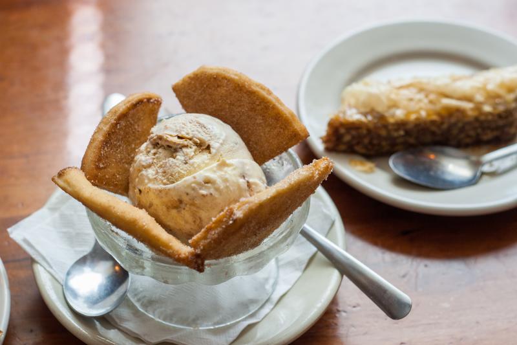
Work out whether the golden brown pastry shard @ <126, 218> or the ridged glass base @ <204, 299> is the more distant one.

The ridged glass base.

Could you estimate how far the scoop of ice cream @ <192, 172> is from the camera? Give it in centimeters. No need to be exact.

Roughly 45 cm.

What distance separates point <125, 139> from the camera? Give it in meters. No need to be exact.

Roughly 0.47 m.

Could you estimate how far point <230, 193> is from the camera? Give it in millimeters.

Roughly 444 mm.

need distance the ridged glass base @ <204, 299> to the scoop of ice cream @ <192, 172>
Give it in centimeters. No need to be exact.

Roughly 7 cm.

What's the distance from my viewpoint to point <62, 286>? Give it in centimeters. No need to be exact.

Roughly 47 cm.

